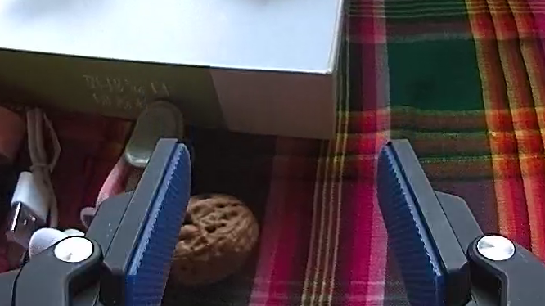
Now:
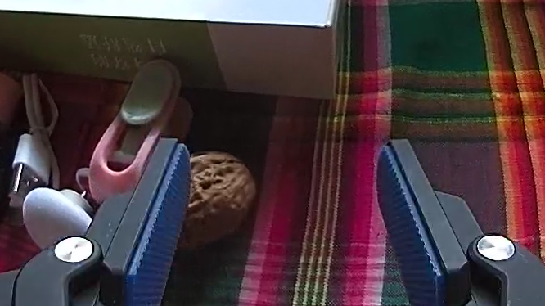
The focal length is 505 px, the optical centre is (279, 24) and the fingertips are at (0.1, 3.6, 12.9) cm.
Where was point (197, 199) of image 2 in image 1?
[203, 242]
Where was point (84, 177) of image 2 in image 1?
[89, 216]
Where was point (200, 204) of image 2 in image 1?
[206, 247]
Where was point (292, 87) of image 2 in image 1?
[293, 128]
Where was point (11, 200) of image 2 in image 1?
[10, 233]
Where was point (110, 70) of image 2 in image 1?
[112, 109]
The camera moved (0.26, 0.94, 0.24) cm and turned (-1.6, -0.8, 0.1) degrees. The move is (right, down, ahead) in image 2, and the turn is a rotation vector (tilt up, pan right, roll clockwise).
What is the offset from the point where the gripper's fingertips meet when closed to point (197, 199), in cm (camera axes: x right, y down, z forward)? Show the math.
In image 1: (203, 242)
Lens distortion: too large to triangulate
Estimated depth ≈ 12.6 cm
Right of the camera ≈ -2.2 cm
Down from the camera ≈ 4.6 cm
Offset = (right, down, depth) − fingertips = (-2.2, 4.6, 12.6) − (0.1, 3.6, 12.9) = (-2.3, 1.0, -0.3) cm
Would closing now pinch that exact spot? maybe
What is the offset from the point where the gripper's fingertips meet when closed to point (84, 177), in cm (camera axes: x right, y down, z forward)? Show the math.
In image 1: (89, 216)
Lens distortion: too large to triangulate
Estimated depth ≈ 14.6 cm
Right of the camera ≈ -6.1 cm
Down from the camera ≈ 4.8 cm
Offset = (right, down, depth) − fingertips = (-6.1, 4.8, 14.6) − (0.1, 3.6, 12.9) = (-6.2, 1.2, 1.7) cm
Would closing now pinch that exact spot? no
